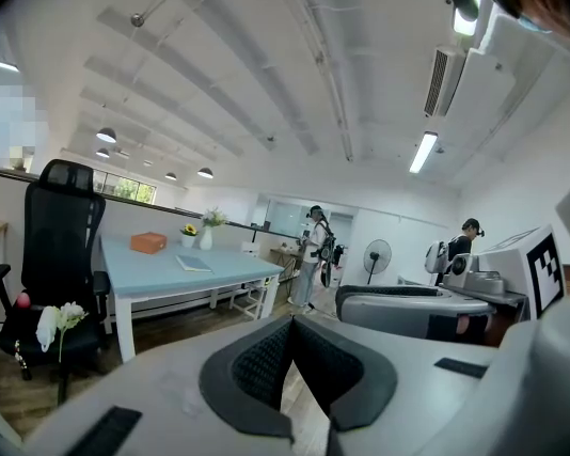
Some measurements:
z offset the surface at (203, 221) from the surface at (345, 349) (centimetres) = 115
the surface at (226, 123)/the surface at (333, 351) closer to camera = surface at (333, 351)
front-most of the surface at (376, 145), the surface at (268, 181) = surface at (376, 145)
